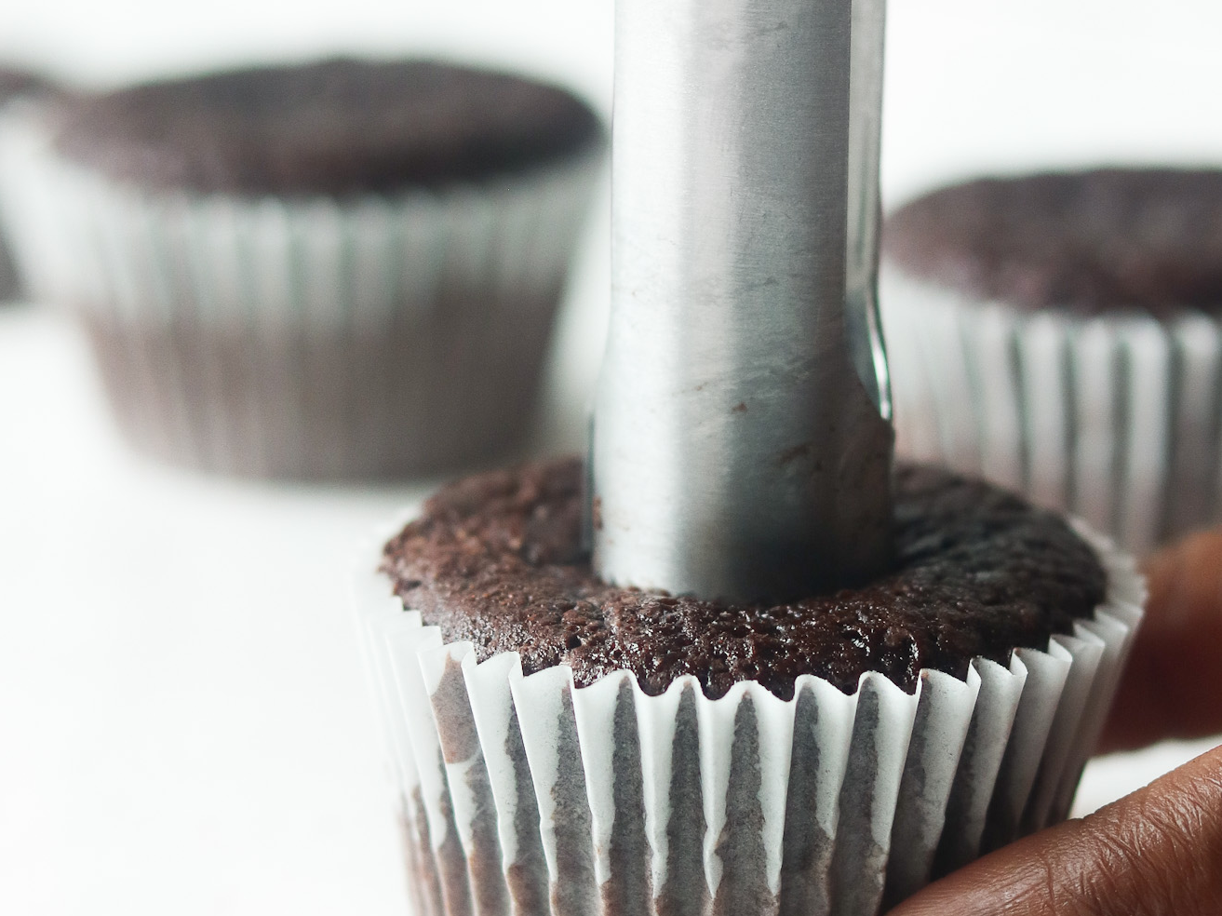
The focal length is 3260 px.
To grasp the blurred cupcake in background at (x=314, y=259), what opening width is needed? 74 mm
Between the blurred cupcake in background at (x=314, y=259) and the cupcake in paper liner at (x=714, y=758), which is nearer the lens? the cupcake in paper liner
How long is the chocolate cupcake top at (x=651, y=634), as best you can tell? 60 mm
